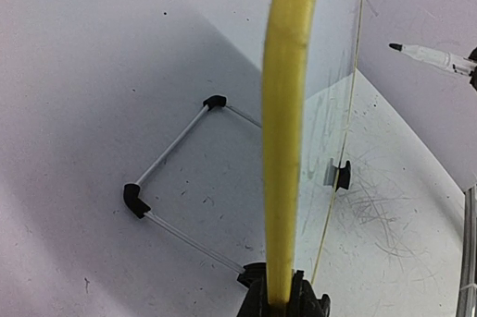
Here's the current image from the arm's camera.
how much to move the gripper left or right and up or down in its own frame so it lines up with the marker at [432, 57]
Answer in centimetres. Move the gripper 8.3cm right and 5.5cm up.
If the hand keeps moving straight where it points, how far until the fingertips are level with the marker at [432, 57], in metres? It's 0.100m.
